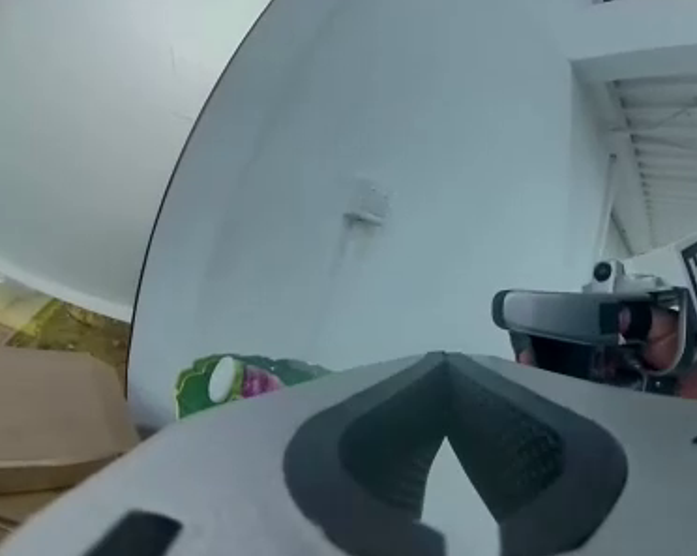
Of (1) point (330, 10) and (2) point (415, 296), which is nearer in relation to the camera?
(1) point (330, 10)

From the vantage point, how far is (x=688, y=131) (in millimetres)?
877

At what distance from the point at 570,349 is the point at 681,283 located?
0.314ft

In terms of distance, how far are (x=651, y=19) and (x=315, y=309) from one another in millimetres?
1884

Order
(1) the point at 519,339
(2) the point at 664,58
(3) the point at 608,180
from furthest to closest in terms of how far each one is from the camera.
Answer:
(3) the point at 608,180
(2) the point at 664,58
(1) the point at 519,339

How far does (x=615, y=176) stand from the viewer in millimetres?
1499

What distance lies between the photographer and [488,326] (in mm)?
996

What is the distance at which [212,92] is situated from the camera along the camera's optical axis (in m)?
0.439

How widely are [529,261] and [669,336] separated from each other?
109.8 cm

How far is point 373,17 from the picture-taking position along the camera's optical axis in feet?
1.576

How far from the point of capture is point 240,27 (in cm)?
47.1

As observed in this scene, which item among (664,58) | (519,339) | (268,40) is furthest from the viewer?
(664,58)

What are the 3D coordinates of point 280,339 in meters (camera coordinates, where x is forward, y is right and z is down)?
(0.630, -0.145, 0.130)

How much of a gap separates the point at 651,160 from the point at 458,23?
8.207 ft

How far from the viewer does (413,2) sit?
1.625 ft

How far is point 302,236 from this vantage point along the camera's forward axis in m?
0.590

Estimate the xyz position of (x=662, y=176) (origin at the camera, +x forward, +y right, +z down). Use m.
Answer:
(1.498, 2.953, -0.839)

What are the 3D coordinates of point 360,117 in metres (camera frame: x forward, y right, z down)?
(0.557, 0.010, -0.345)

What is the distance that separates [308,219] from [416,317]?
0.417 metres

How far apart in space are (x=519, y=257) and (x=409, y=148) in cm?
70.4

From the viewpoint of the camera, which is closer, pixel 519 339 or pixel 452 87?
pixel 519 339

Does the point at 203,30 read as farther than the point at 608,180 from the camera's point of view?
No

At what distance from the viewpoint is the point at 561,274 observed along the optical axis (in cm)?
129.0
